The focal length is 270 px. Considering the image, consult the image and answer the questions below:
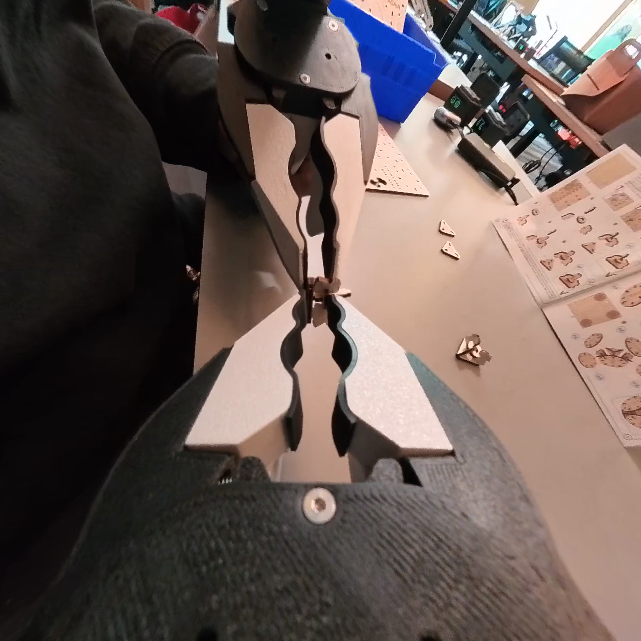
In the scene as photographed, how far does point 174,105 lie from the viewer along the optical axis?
21.1 centimetres

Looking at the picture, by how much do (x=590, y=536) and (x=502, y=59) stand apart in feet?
9.658

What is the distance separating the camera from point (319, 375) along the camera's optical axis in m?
0.196

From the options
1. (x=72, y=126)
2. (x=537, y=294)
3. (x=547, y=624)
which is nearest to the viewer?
(x=547, y=624)

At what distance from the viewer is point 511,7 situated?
202.6 cm

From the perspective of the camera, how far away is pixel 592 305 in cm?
34.3

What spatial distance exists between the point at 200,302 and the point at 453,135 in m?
0.712

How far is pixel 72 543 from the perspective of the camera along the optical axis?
0.151 m

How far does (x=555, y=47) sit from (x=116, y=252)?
3.776m

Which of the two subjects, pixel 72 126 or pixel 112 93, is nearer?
pixel 72 126

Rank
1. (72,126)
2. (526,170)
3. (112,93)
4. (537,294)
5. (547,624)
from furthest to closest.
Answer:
(526,170), (537,294), (112,93), (72,126), (547,624)

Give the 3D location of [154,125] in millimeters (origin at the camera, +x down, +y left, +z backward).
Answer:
(-162, 138, -223)

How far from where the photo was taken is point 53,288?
129 mm

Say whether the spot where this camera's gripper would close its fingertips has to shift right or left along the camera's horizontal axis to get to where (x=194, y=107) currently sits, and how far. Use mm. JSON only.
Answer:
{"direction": "left", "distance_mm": 97}

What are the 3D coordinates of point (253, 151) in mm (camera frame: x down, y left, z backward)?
(-89, 35, -141)

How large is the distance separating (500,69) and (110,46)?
278.6 cm

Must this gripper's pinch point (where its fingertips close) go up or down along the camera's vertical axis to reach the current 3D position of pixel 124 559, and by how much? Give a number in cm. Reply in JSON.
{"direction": "down", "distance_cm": 5.3}

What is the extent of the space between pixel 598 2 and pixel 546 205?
6.705m

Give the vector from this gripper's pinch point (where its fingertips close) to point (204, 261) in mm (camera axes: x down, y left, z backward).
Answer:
(-30, 87, -49)

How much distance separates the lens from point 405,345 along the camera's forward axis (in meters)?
0.244

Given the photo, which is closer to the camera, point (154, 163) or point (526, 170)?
point (154, 163)

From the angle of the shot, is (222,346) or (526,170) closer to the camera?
(222,346)

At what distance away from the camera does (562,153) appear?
1.598 meters

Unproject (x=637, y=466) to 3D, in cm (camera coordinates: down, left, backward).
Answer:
(15.9, -34.6, -29.3)

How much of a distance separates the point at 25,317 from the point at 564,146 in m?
2.381

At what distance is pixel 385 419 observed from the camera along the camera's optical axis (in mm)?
70

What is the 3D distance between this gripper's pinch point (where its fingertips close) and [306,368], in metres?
0.065
